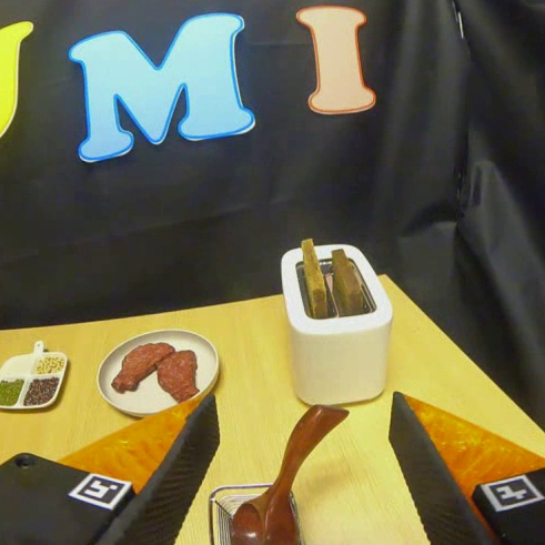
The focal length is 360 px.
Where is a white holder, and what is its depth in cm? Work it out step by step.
Location: (342, 342)
Opposite edges: (290, 329), (392, 317)
Span in pixels = sqrt((392 - 290)**2 + (329 - 317)**2) = 103 px
Real span ~ 10.9 cm
Distance = focal length * real span / span in pixels = 360 * 10.9 / 103 = 38.1 cm
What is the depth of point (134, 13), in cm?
48.6
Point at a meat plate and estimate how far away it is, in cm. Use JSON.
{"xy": [150, 400], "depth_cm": 42.7}
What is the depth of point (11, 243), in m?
0.56
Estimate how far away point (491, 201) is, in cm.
78.9
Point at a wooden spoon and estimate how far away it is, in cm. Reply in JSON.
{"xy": [263, 520], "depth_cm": 19.7}
